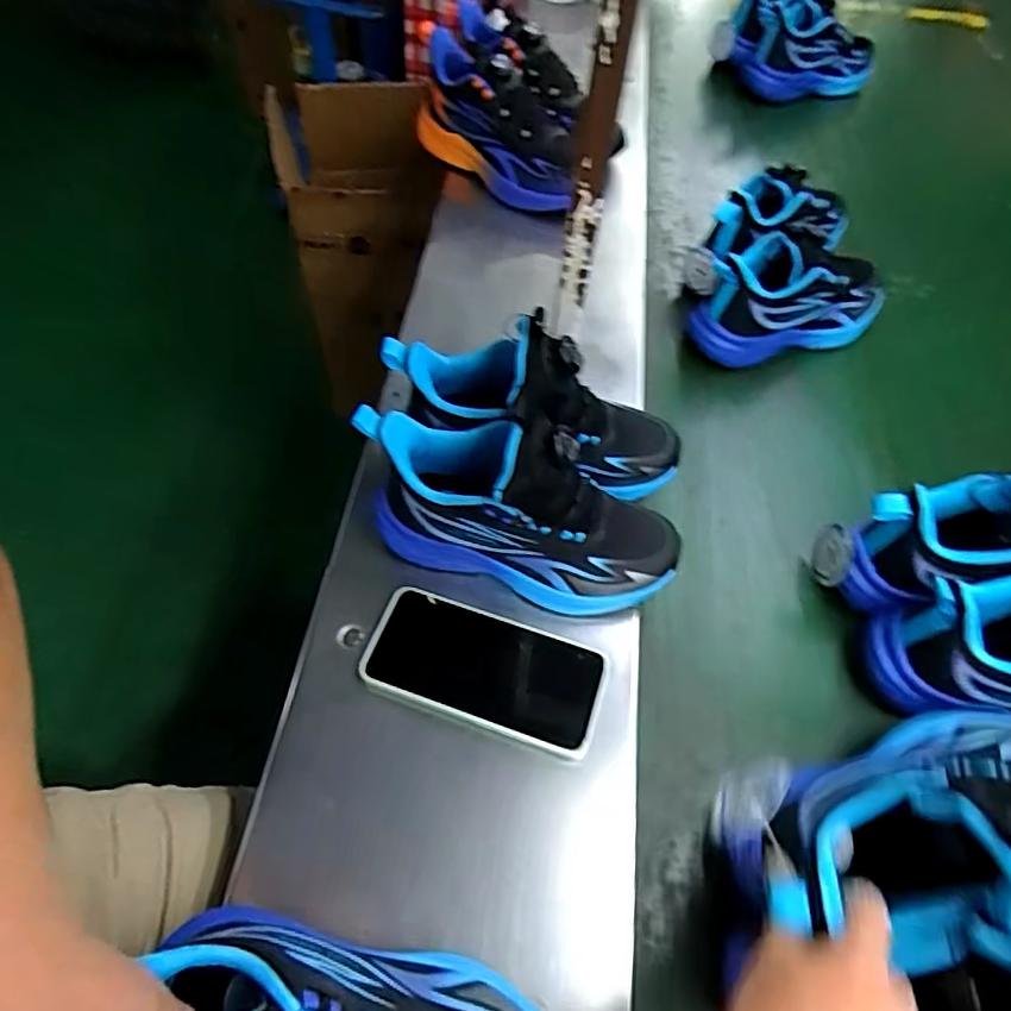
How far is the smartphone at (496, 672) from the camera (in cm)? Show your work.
Edge pixels: (373, 631), (594, 710)
True size across the view ≈ 16.4 cm
Size in the image = √((594 − 373)² + (710 − 631)²) = 235 px
Focal length ≈ 670 px
Distance from the camera = focal length × true size / size in the image = 670 × 16.4 / 235 = 46.8 cm
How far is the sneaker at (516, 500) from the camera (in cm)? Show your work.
Edge pixels: (353, 427), (680, 541)
True size across the view ≈ 24.7 cm
Size in the image = √((680 − 353)² + (541 − 427)²) = 346 px
Distance from the camera = focal length × true size / size in the image = 670 × 24.7 / 346 = 47.8 cm
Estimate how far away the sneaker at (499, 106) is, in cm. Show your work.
Edge pixels: (432, 27), (565, 212)
True size across the view ≈ 26.0 cm
Size in the image = √((565 − 432)² + (212 − 27)²) = 228 px
Distance from the camera = focal length × true size / size in the image = 670 × 26.0 / 228 = 76.4 cm
